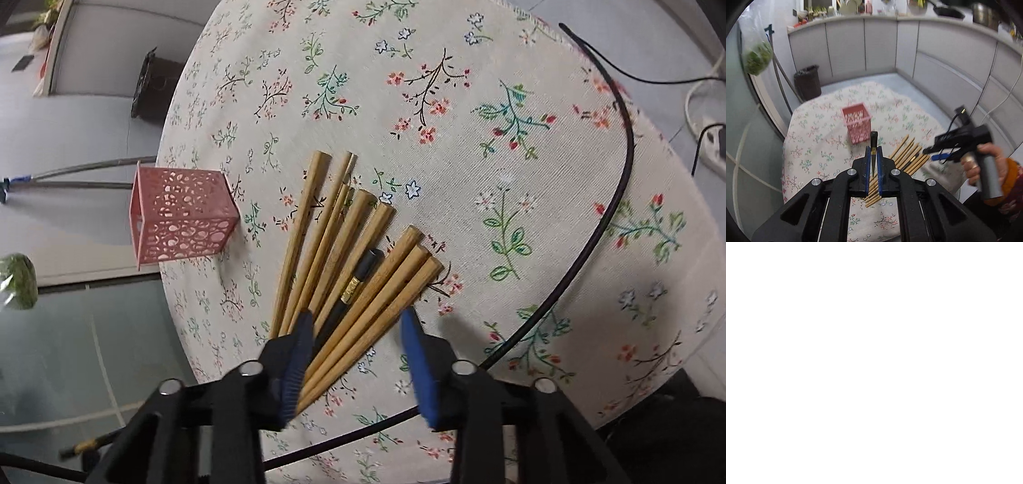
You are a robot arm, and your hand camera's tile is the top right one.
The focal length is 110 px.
Query: how far is it the pink perforated basket near (857, 126) to the dark bin near (807, 84)
Result: ~0.905 m
Query: Tell me how far into the scene the wooden chopsticks near (908, 155) sits, measured from the camera.
Result: ~0.331 m
Query: Is the distance from the camera to the black chopstick near (874, 141) greater than the distance to the pink perforated basket near (857, 126)?
Result: no
Query: Looking at this photo, what's the depth of the dark bin near (807, 84)?
Result: ~0.904 m
Query: How far from the camera would you say point (808, 49) is?
Result: ~0.864 m
Query: how far away is point (860, 169) from the camera in this shot
Result: ~0.082 m
Query: What's the z-distance of point (890, 136) from the camera?
Result: ~0.387 m
Query: What's the camera depth reading for point (917, 186)?
Result: ~0.066 m
